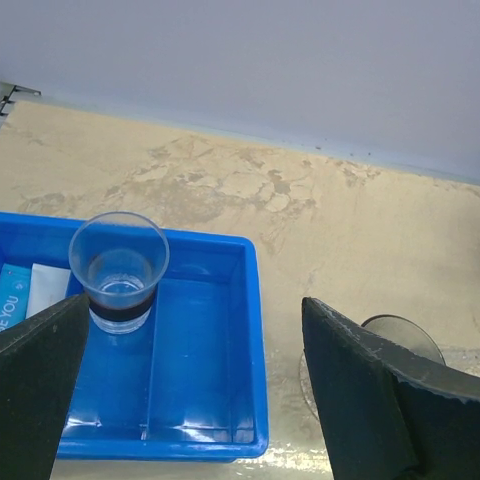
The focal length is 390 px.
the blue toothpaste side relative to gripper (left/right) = left
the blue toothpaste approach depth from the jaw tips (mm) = 121
